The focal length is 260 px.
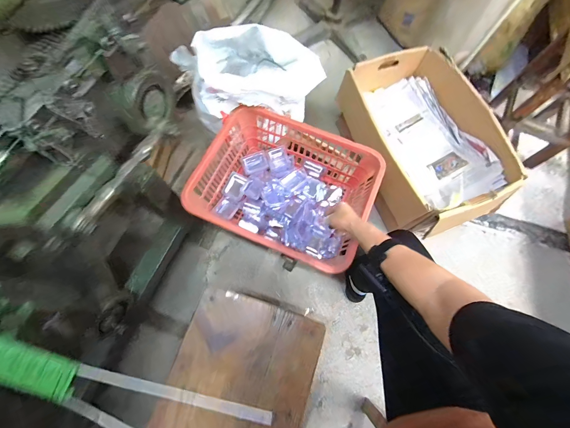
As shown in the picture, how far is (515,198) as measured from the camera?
118.9cm

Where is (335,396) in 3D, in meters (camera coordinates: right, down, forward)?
(0.169, 0.610, 0.850)

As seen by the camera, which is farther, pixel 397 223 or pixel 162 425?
pixel 397 223

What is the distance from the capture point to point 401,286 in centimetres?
40.6

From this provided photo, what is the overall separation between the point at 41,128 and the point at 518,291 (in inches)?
57.86

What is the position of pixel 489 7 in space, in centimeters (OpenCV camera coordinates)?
(79.8, -80.7, 102.4)

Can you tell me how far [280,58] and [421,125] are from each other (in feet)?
2.097

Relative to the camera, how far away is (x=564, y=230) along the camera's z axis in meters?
1.148

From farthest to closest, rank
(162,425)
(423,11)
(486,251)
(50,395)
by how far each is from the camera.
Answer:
(423,11)
(486,251)
(162,425)
(50,395)

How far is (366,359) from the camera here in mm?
899

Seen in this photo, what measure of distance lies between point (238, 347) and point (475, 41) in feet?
4.847

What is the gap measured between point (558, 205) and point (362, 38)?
129.0cm

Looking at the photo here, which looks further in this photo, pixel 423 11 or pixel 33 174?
pixel 423 11

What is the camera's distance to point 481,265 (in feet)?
3.407

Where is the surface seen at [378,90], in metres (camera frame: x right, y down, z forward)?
(0.403, -0.531, 1.117)

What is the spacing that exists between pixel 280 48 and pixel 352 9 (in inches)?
42.15

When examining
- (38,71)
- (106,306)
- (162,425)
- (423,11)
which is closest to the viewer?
(38,71)

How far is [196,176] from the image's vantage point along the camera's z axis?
69.7cm

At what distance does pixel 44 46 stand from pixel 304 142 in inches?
24.75

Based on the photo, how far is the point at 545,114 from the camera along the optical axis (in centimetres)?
124.6

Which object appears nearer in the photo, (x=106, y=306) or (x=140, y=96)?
(x=140, y=96)

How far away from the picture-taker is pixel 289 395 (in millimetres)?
450

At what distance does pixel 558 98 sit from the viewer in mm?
1157
